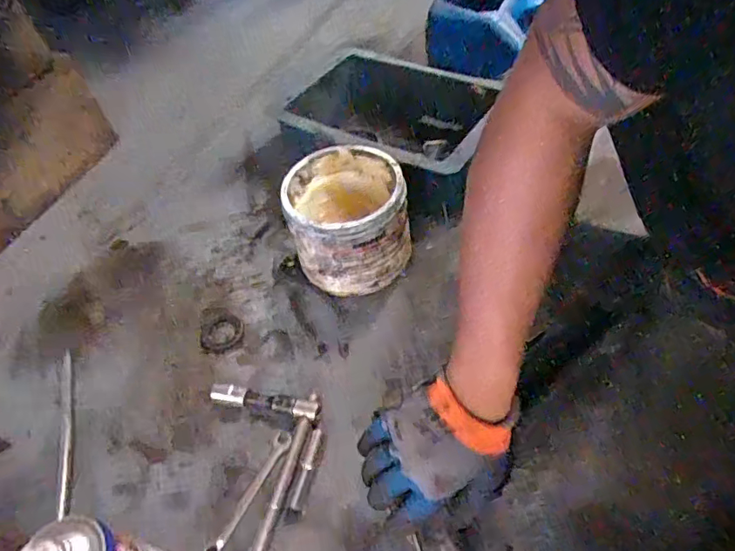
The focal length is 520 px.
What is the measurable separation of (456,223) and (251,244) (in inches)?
12.55

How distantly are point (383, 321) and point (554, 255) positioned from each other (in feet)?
0.77

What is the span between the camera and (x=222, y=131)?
868 millimetres

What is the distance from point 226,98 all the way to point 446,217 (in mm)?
395

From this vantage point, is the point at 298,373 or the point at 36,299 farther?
the point at 36,299

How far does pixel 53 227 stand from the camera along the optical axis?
0.90 meters

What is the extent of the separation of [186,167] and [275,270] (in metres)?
0.33

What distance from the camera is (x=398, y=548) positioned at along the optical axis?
0.46m

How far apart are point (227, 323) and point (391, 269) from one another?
227 millimetres

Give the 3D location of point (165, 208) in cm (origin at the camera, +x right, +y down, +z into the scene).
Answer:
(-34.7, -11.5, 89.5)

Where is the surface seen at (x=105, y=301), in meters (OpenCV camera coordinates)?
(-0.365, 0.036, 0.725)

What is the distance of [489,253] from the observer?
0.67 m

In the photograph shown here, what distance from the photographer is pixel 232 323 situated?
681mm

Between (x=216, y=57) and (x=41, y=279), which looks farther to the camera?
(x=41, y=279)

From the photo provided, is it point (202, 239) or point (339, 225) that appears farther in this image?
point (202, 239)

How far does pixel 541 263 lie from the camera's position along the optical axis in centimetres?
66.7

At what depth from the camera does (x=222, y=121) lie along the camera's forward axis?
0.84 m

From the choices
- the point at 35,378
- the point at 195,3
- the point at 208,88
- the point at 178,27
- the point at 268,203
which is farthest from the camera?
the point at 268,203

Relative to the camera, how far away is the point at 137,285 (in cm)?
74.4

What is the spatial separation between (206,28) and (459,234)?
383 mm

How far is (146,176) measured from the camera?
0.94 metres

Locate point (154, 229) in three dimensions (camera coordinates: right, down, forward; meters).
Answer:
(-0.378, -0.081, 0.926)

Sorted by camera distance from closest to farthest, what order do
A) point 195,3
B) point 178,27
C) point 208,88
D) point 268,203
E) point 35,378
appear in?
point 195,3, point 178,27, point 35,378, point 208,88, point 268,203
